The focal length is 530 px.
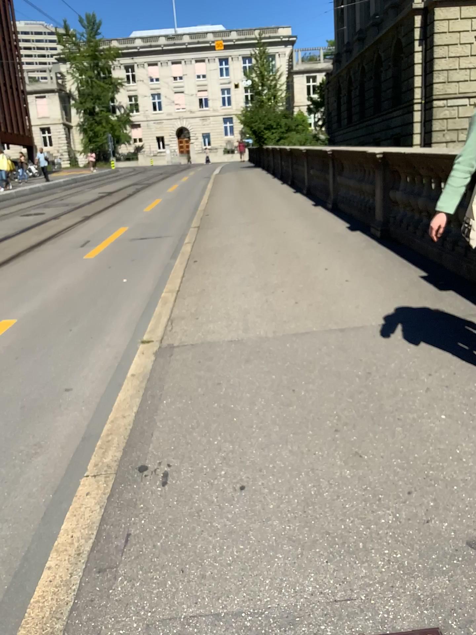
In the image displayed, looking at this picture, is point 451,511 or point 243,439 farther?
point 243,439

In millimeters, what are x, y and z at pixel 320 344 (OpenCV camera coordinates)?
(543, 196, 3580)

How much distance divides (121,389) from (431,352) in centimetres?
191

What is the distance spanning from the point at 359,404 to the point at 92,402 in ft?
5.19

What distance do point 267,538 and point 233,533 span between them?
0.43 ft

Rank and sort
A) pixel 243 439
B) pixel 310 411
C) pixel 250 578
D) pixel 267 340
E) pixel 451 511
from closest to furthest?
pixel 250 578
pixel 451 511
pixel 243 439
pixel 310 411
pixel 267 340

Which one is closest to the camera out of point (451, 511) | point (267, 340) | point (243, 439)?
point (451, 511)

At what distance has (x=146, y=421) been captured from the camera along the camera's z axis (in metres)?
2.77

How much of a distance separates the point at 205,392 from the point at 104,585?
138cm

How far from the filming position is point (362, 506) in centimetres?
198

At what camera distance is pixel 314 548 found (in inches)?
71.1

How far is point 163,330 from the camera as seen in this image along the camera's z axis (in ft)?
13.4

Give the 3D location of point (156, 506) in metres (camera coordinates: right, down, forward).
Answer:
(-0.33, 0.75, 2.11)

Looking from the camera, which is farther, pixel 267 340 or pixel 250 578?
pixel 267 340

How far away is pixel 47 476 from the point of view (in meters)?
2.52

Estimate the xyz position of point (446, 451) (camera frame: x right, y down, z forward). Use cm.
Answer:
(88, 57, 225)

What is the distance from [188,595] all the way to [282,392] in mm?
1410

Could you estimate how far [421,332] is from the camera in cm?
361

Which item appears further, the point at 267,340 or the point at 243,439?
the point at 267,340

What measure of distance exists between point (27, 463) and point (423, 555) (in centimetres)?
189

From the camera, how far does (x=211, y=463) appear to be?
236 centimetres

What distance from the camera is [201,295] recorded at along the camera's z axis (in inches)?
187

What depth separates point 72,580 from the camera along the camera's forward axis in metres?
1.78
